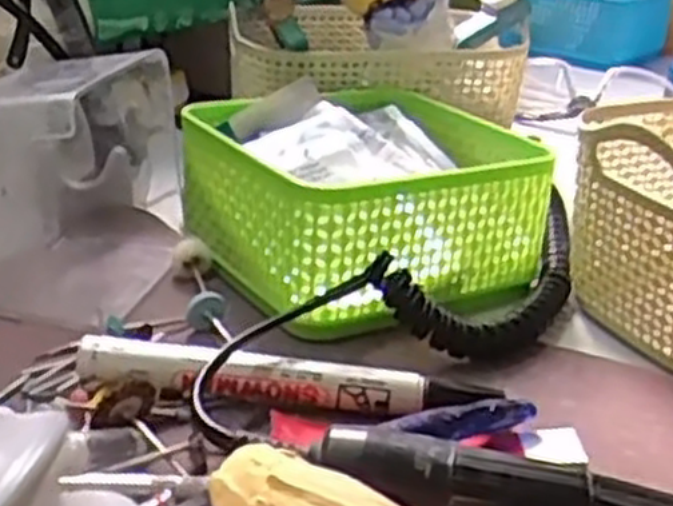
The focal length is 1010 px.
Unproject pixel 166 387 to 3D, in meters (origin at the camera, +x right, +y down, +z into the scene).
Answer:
(-0.058, 0.046, 0.349)

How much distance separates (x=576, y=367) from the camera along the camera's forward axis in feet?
1.275

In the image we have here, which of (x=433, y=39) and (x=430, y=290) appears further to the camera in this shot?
(x=433, y=39)

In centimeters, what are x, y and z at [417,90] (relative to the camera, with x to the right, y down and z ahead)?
(4.2, -8.6, 52.9)

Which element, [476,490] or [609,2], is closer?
[476,490]

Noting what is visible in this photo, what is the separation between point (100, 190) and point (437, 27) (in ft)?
0.677

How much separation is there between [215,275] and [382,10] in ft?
0.614

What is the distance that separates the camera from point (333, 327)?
1.309ft

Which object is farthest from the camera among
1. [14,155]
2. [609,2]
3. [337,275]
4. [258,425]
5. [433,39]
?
[609,2]

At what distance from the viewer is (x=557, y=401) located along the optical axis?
36.6 cm

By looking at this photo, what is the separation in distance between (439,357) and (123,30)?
32.4 cm

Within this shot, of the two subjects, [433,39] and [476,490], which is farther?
[433,39]

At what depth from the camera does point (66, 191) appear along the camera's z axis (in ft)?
1.571

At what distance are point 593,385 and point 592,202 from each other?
0.075m

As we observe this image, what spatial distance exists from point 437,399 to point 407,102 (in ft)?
0.721

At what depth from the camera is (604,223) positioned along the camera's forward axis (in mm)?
403

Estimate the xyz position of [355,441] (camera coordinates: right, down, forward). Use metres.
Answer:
(0.005, 0.052, 0.284)

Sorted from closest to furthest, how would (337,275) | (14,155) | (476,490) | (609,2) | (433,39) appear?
1. (476,490)
2. (337,275)
3. (14,155)
4. (433,39)
5. (609,2)

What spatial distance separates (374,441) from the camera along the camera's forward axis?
0.283 meters

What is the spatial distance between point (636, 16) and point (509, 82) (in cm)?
41.1

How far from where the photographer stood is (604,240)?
40.6cm

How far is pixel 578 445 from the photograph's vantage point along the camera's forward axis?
0.335 meters

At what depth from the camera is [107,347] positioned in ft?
1.154
